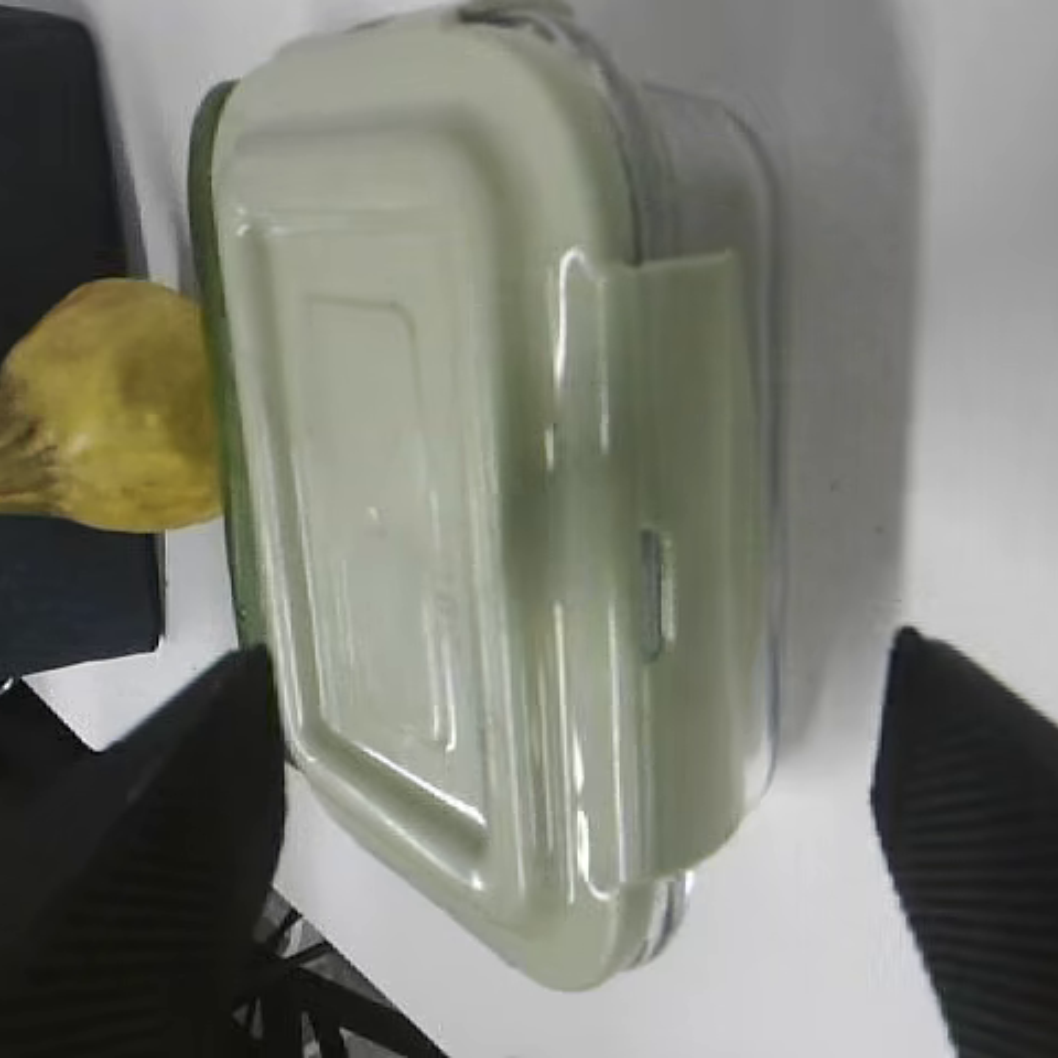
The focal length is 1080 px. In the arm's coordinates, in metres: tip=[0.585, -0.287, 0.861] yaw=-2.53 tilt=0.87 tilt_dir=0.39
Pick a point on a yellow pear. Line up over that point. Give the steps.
Yellow pear: at (91, 430)
Going straight down, the gripper lands at: (919, 575)
Offset right in the image: about -0.211 m
Offset up in the image: about -0.003 m
Image right, in the arm's axes = (cos(yaw), sin(yaw)) = (cos(-2.53), sin(-2.53)) = (-0.819, -0.574)
Image up, in the arm's axes = (-sin(yaw), cos(yaw)) = (0.574, -0.819)
Move = offset right * image right + offset up * image up = -0.211 * (-0.819, -0.574) + (-0.003) * (0.574, -0.819) = (0.171, 0.124) m
New position = tip + move = (0.585, -0.287) + (0.171, 0.124) = (0.756, -0.163) m
Distance to move = sqrt(0.171^2 + 0.124^2) = 0.211 m
Lined up before moving (within 0.02 m)? 0.211 >= 0.02, so no
